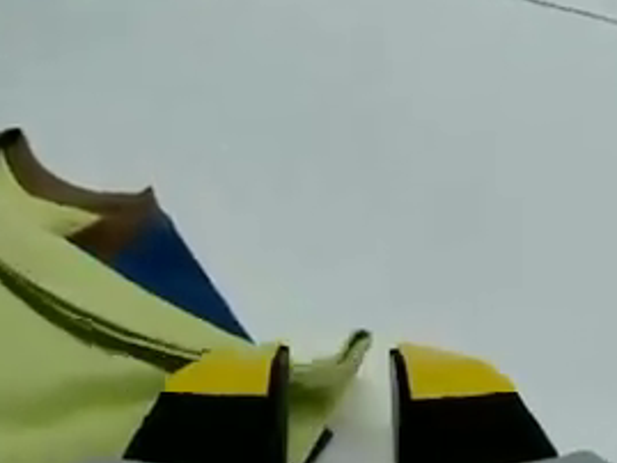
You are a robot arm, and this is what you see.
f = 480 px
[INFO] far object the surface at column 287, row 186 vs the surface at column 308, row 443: The surface at column 287, row 186.
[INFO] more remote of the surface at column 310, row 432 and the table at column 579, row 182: The table at column 579, row 182.
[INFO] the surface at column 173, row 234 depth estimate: 7.7 inches.
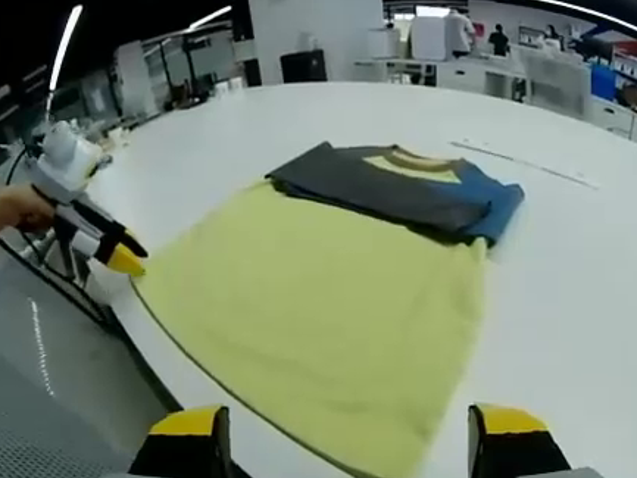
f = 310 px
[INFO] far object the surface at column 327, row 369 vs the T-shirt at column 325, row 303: The T-shirt at column 325, row 303.
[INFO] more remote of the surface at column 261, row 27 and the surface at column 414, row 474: The surface at column 261, row 27.
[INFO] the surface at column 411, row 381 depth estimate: 7.3 inches.
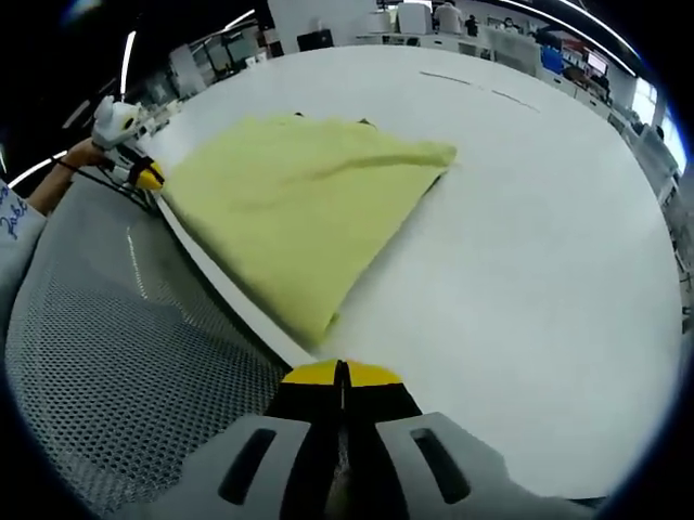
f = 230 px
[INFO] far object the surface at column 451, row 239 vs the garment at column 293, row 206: The garment at column 293, row 206.
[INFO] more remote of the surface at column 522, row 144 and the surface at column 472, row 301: The surface at column 522, row 144.
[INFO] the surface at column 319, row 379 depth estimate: 3.5 inches.
